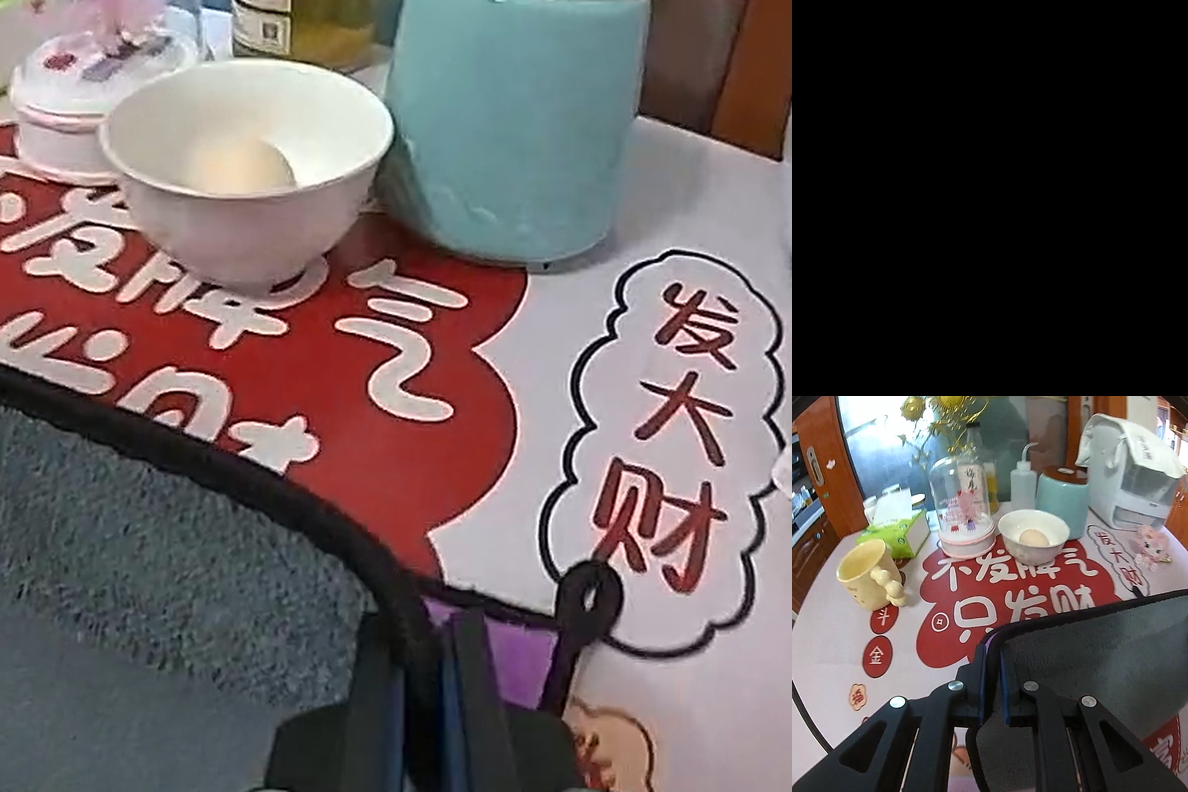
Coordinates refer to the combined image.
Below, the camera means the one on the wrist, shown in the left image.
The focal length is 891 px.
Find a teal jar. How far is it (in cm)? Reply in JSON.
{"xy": [518, 103], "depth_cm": 32.3}
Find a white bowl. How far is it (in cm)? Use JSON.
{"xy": [248, 162], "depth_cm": 33.3}
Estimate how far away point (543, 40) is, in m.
0.31
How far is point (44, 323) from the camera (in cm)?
32.4
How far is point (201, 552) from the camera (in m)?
0.16
